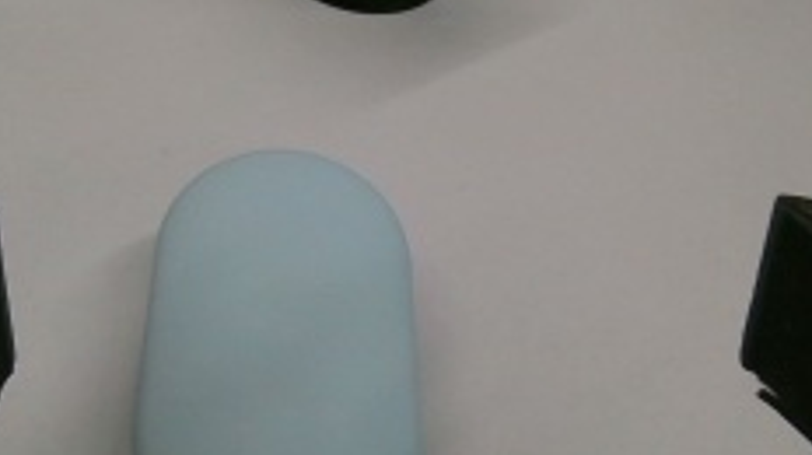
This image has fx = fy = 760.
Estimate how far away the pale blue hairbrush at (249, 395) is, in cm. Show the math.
Real size ≈ 7.0 cm
Opposite edges: (138, 395), (418, 395)
Size in the image = 418 − 138 = 280 px
Depth = focal length × real size ÷ size in the image = 760 × 7.0 ÷ 280 = 19.0 cm
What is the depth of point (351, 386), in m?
0.192
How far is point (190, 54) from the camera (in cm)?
31.7
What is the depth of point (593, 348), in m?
0.253
